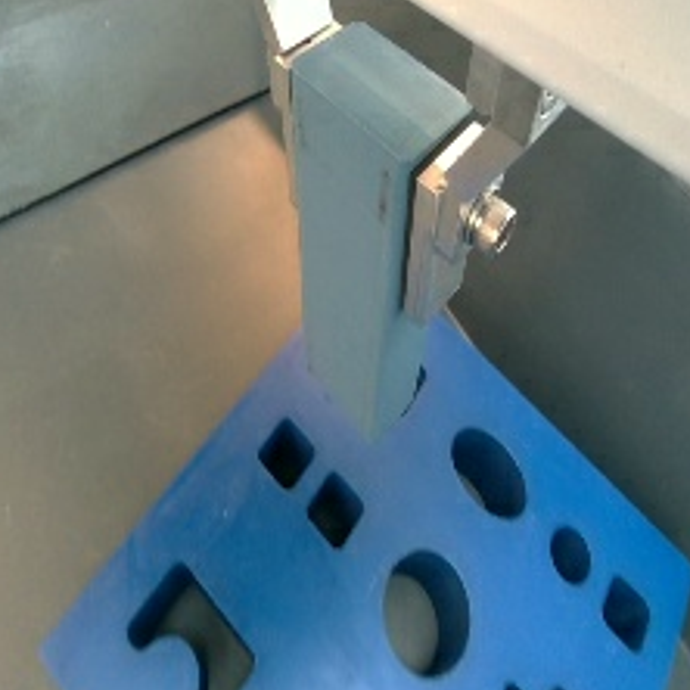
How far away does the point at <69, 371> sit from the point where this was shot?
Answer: 12 inches
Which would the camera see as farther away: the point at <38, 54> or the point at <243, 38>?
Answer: the point at <243, 38>
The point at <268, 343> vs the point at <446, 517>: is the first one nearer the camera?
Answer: nope
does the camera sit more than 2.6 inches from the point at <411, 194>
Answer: yep
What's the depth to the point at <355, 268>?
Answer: 5 inches
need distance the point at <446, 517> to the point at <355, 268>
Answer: 6 inches
